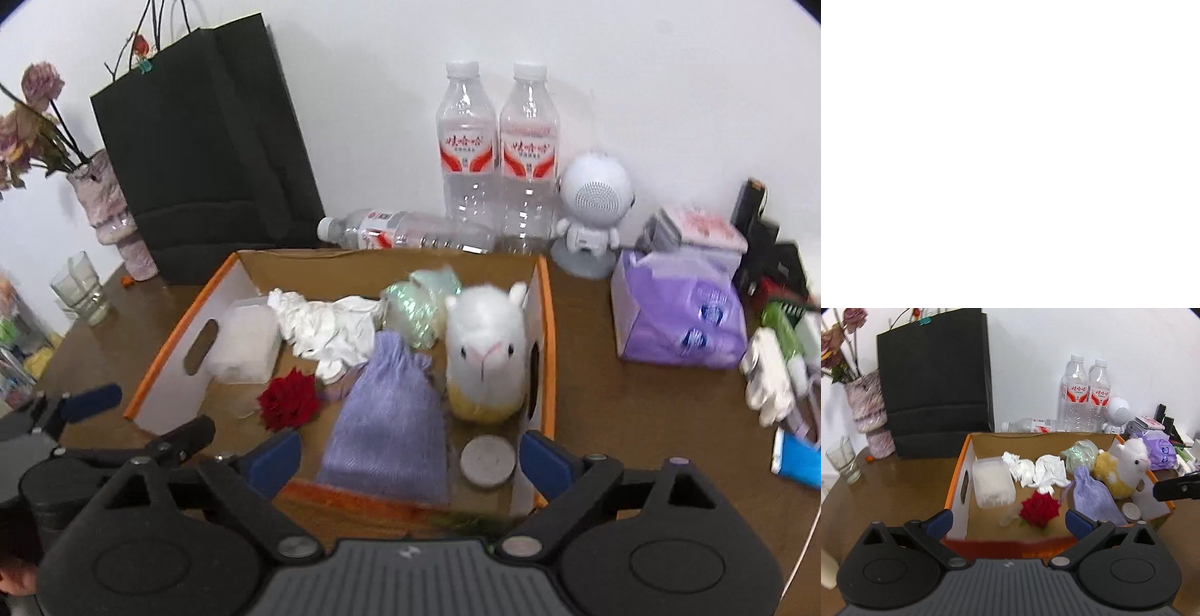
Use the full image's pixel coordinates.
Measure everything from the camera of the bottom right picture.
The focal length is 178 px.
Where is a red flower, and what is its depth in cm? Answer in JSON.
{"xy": [1040, 510], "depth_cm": 24.4}
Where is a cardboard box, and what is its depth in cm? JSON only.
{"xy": [960, 459], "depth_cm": 26.6}
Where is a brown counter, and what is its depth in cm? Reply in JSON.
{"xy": [904, 478], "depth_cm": 33.8}
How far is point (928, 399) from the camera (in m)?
0.314
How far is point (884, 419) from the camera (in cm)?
34.5
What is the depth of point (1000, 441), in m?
0.344
